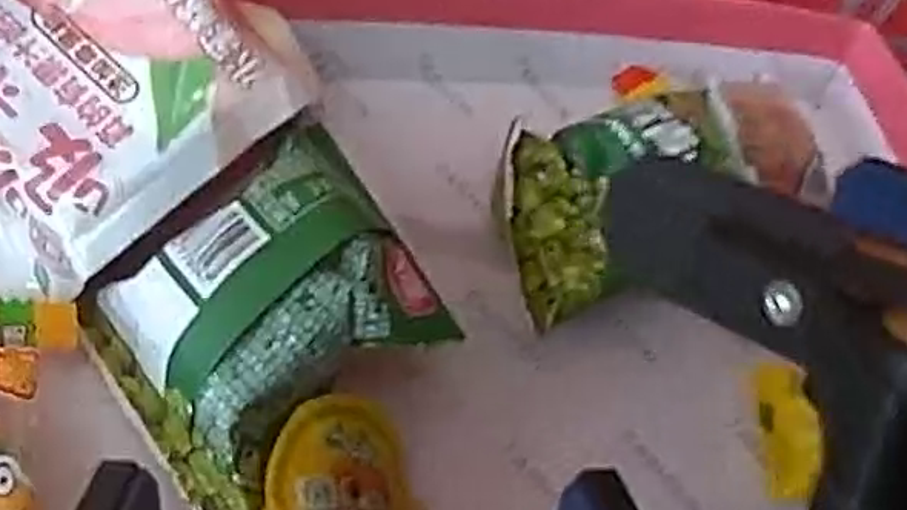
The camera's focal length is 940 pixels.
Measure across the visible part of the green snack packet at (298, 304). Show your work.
Physical size ≈ 5.8 cm
Edge pixels: (146, 432), (391, 227)
Apparent size = √((391 − 146)² + (432 − 227)²) = 319 px
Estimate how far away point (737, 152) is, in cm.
20.2
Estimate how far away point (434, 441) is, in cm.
18.0
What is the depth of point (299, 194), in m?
0.159
